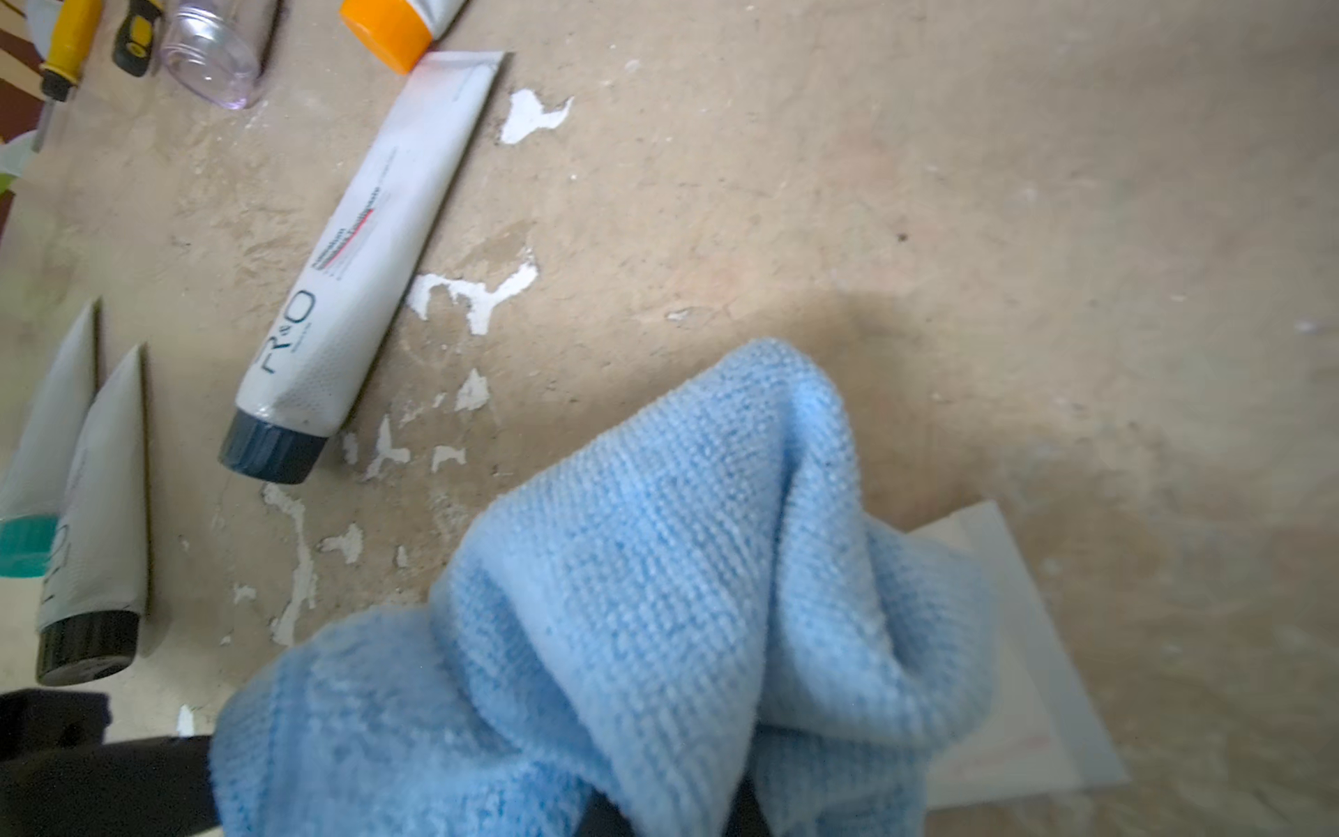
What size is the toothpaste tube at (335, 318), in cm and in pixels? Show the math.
Real size ≈ 16.9 cm
Edge pixels: (252, 477), (474, 53)
Apparent size = √((474 - 252)² + (477 - 53)²) = 479 px
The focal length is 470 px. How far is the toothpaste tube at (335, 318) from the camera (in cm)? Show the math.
Depth = focal length · real size / apparent size = 470 · 16.9 / 479 = 16.6 cm
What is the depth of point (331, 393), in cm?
17.2
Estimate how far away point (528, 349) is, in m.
0.16
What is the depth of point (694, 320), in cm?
13.6
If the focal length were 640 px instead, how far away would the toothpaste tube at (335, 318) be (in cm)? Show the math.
Depth = focal length · real size / apparent size = 640 · 16.9 / 479 = 22.6 cm
